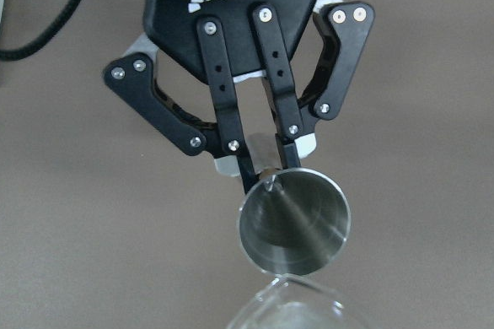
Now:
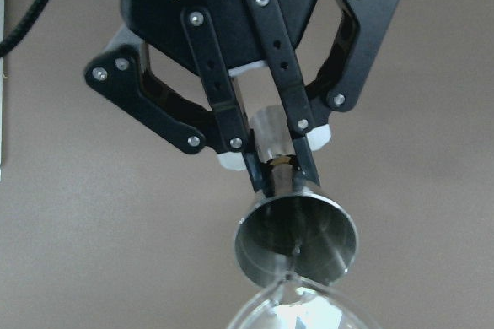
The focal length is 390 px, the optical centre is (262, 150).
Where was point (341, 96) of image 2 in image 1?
[326, 105]
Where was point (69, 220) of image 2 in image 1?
[32, 266]
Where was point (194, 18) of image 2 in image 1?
[208, 28]
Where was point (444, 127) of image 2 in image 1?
[405, 168]
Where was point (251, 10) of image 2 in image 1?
[256, 25]
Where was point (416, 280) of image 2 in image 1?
[390, 318]
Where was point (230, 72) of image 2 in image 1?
[234, 78]
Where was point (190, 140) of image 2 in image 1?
[192, 141]
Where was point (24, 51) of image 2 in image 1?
[7, 93]
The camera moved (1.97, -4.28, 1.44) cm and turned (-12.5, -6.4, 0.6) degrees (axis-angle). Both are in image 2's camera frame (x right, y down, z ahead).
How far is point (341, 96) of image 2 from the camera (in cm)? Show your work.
Same point in image 1: (326, 105)
Lens distortion: small
Without the rotation = (326, 105) rotated by (12.5, 6.4, -0.6) degrees = (376, 12)
Disparity in y = 12 - 96 = -84 px
Pixels from centre = 12 - 150 = -138 px
Depth = (focal length * move down - pixels from centre * move ahead) / disparity = (390 * (-4.28) - (-138) * 1.44) / (-84) = (-1669.2 - (-198.72)) / (-84) = -1470.48 / (-84) = 17.5 cm
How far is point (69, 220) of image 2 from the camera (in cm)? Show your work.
Same point in image 1: (32, 266)
Lens distortion: small
Without the rotation = (32, 266) rotated by (12.5, 6.4, -0.6) degrees = (95, 176)
Disparity in y = 176 - 220 = -44 px
Pixels from centre = 176 - 150 = 26 px
Depth = (focal length * move down - pixels from centre * move ahead) / disparity = (390 * (-4.28) - 26 * 1.44) / (-44) = (-1669.2 - 37.44) / (-44) = -1706.64 / (-44) = 38.8 cm
